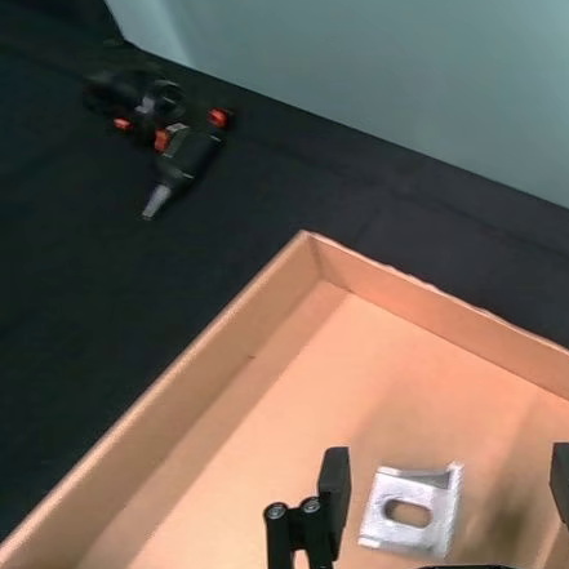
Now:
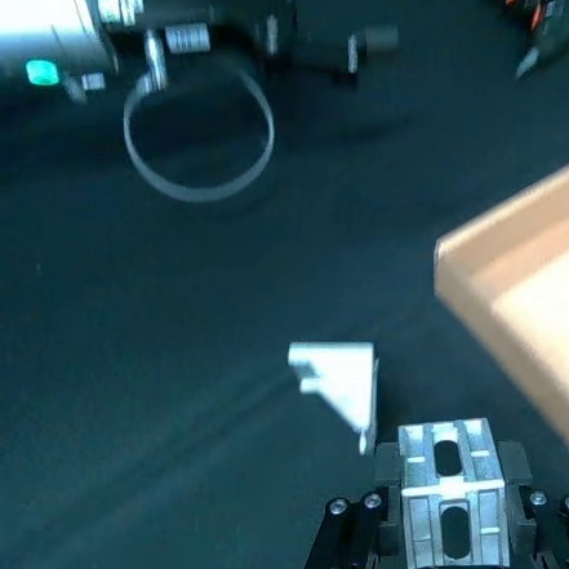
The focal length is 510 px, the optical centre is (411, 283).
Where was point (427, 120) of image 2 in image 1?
[39, 315]
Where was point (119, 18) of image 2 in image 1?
out of view
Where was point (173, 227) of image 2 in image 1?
out of view
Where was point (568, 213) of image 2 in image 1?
[212, 396]
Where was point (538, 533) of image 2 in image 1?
on the gripper
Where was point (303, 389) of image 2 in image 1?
out of view
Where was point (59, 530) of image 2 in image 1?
out of view
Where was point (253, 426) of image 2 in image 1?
out of view
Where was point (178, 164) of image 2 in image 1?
out of view
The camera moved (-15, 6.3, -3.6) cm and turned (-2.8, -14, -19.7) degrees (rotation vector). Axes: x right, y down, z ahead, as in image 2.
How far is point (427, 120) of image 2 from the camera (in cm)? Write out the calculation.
In image 1: (39, 315)
Lens distortion: small
Corrected for the turn = (39, 315) rotated by (2.8, 14, 19.7) degrees = (214, 196)
Shift in x = 214 − 427 = -213 px
Pixels from centre = 214 − 411 = -197 px
Depth = (focal length × move right − pixels from centre × move ahead) ÷ shift = (510 × (-15) − (-197) × (-3.6)) ÷ (-213) = (-7650 − 709.2) ÷ (-213) = -8359.2 ÷ (-213) = 39.2 cm
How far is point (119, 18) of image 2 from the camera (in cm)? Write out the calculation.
In image 1: out of view, so can't triangulate
Estimated depth ≈ 24.8 cm
